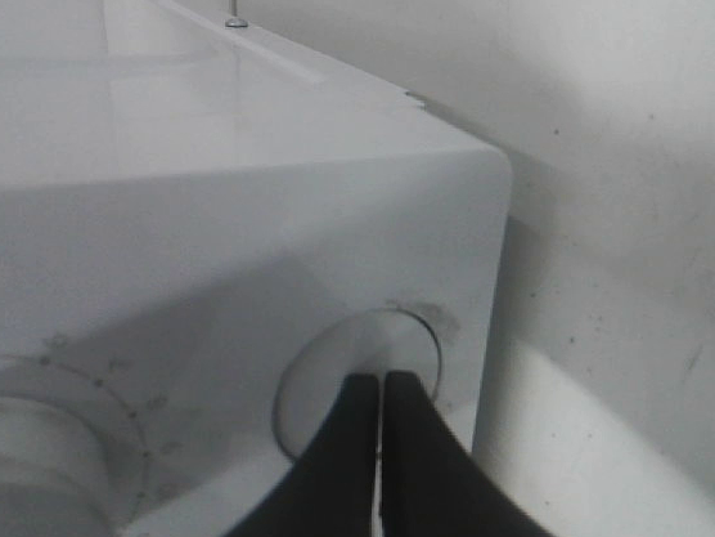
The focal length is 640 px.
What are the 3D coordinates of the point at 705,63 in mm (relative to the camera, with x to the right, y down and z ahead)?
(54, -32, 99)

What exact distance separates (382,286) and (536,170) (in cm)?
4.8

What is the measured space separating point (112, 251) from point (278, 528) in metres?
0.04

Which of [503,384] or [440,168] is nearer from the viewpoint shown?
[440,168]

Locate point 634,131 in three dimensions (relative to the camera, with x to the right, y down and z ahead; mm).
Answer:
(49, -24, 113)

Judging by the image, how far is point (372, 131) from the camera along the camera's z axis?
0.388 feet

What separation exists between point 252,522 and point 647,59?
95 mm

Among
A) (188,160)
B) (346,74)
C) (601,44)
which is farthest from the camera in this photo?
(346,74)

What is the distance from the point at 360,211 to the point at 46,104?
6.0 cm

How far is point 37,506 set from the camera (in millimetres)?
83

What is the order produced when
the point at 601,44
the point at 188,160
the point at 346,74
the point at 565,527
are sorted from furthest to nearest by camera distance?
1. the point at 346,74
2. the point at 565,527
3. the point at 601,44
4. the point at 188,160

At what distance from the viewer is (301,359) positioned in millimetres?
113

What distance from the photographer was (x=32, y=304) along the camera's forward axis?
0.09 meters

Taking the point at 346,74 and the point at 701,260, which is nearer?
the point at 701,260

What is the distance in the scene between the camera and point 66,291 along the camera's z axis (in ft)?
0.29

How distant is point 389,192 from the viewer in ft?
0.35

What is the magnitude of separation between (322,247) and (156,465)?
4.5cm

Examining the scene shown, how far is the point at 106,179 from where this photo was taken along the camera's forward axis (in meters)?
0.09

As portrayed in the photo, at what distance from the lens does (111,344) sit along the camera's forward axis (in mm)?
96

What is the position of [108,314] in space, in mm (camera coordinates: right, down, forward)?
(-36, 7, 94)

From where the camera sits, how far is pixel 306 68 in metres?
0.17

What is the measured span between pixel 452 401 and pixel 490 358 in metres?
0.03
